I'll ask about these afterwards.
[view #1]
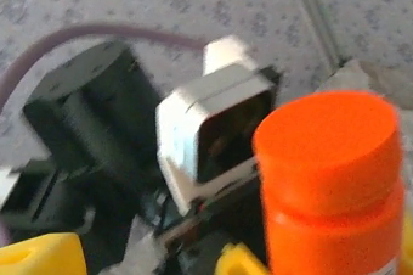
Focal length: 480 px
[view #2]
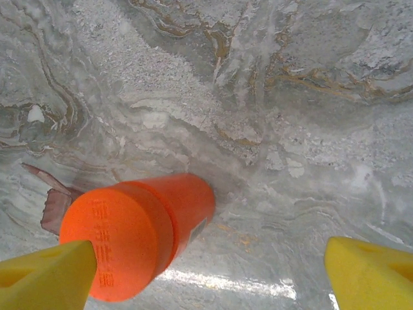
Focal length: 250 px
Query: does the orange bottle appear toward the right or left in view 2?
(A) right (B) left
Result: (B) left
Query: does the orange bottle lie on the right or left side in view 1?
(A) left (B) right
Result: (B) right
